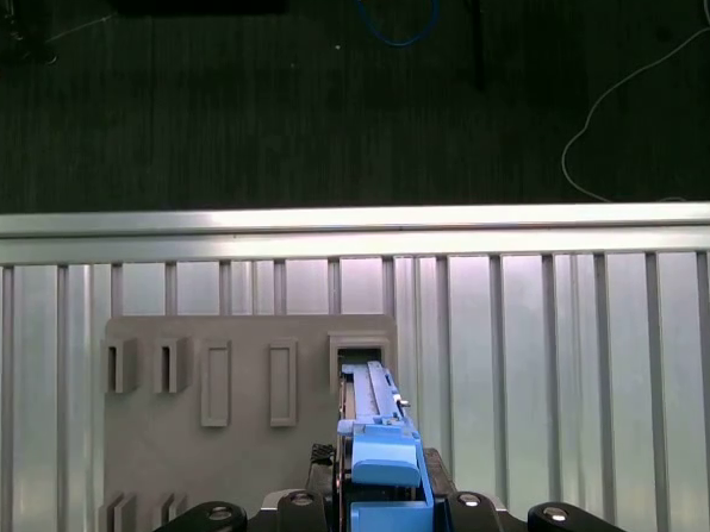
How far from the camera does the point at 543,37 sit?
1.227m

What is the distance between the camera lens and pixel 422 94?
1.198 m

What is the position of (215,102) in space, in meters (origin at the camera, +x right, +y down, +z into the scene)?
(-0.351, -0.409, 1.169)

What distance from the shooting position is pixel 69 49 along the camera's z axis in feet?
3.809

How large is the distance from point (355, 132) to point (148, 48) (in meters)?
0.565

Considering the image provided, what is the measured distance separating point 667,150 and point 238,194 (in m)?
1.107

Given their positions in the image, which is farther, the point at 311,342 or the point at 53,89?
the point at 53,89

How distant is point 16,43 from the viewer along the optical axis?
1.158m

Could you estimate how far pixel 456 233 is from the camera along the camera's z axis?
1.157ft

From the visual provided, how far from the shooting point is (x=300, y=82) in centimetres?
118.3

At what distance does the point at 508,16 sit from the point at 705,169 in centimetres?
65.0

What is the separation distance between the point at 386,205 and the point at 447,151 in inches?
8.16

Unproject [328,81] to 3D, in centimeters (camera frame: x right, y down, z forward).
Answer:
(-6.8, -46.7, 118.7)

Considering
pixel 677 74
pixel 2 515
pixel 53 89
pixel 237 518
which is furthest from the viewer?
pixel 677 74

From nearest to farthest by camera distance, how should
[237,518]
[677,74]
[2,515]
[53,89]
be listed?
1. [237,518]
2. [2,515]
3. [53,89]
4. [677,74]

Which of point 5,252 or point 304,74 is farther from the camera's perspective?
point 304,74

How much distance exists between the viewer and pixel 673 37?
1243 mm

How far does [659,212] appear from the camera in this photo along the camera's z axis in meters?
0.356

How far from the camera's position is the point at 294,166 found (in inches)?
46.04

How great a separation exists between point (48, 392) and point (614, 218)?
435 mm

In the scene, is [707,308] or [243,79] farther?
[243,79]

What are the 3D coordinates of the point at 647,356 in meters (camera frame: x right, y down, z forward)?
(0.219, 0.068, 0.353)

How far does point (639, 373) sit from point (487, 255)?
0.469 ft
